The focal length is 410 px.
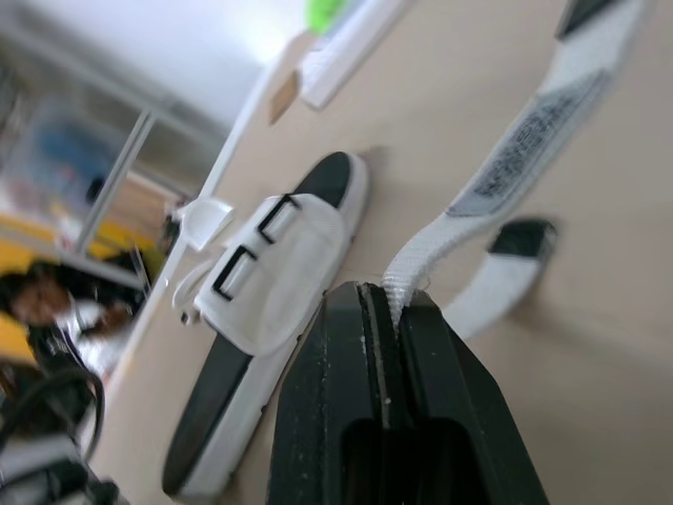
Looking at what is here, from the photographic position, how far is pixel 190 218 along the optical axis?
38.7cm

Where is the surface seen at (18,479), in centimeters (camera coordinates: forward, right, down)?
(23.2, -18.0, 12.6)

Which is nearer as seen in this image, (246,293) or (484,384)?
(484,384)

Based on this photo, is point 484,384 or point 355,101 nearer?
point 484,384

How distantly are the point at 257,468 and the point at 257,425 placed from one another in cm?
2.6

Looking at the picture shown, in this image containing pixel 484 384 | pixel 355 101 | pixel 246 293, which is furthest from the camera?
pixel 355 101

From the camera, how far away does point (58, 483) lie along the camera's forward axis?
0.239 m

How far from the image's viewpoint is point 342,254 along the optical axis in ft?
0.867

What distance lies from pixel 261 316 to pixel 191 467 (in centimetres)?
10.3

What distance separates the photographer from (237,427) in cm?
25.6

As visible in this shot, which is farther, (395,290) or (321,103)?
(321,103)

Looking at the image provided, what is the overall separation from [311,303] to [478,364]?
198 mm

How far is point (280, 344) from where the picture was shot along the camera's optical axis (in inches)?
10.18

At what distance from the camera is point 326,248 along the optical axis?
260mm

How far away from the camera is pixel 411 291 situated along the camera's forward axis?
0.254 ft

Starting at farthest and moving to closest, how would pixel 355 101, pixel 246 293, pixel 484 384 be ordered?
pixel 355 101
pixel 246 293
pixel 484 384

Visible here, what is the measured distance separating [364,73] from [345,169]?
15.1cm

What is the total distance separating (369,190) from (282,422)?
229mm

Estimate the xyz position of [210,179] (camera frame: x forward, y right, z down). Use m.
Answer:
(0.748, -0.230, -0.141)

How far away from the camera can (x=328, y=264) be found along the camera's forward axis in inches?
10.30

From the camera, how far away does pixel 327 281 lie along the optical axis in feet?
0.863

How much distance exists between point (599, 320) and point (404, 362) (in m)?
0.090

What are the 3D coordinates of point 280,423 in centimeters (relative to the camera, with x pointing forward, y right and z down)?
(6.1, -0.8, 2.5)
